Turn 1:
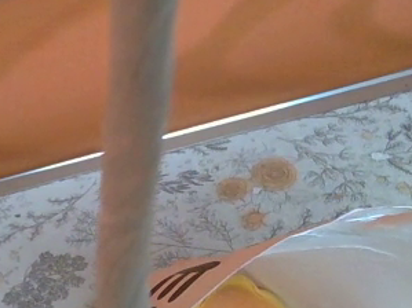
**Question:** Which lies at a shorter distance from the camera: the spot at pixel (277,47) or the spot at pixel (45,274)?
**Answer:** spot at pixel (45,274)

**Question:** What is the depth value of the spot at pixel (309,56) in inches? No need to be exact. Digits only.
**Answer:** 22

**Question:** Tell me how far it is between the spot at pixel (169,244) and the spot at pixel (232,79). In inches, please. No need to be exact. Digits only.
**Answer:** 8

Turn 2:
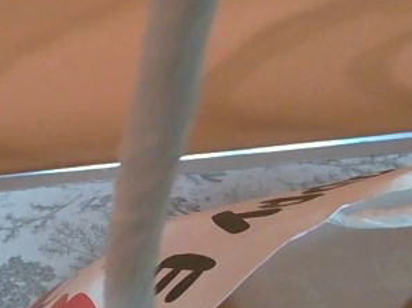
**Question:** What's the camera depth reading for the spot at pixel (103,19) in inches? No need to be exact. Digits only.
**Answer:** 18

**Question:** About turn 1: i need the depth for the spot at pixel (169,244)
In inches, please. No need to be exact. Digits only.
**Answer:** 18

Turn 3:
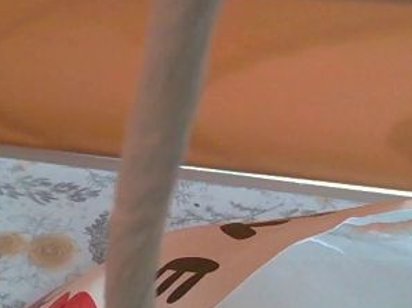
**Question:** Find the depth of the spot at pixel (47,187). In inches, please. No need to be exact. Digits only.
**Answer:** 20

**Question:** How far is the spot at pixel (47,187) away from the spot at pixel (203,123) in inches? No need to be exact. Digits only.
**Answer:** 7

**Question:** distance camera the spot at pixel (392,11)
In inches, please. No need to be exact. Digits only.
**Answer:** 18

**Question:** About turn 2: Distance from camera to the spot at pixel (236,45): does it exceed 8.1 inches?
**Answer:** yes

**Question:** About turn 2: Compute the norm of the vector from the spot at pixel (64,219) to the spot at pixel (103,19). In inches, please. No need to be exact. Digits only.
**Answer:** 7

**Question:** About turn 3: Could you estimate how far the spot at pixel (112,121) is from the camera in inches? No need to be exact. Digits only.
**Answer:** 22

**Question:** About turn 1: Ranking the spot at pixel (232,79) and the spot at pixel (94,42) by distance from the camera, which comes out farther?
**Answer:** spot at pixel (232,79)

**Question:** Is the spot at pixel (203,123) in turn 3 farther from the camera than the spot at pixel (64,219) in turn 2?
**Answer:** yes

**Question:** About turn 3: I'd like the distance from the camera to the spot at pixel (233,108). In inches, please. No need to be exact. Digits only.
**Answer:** 21

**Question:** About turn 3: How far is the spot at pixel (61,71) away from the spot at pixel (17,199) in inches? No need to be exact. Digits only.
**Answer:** 5

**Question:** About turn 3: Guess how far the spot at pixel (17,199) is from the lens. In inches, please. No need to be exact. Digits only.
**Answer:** 19

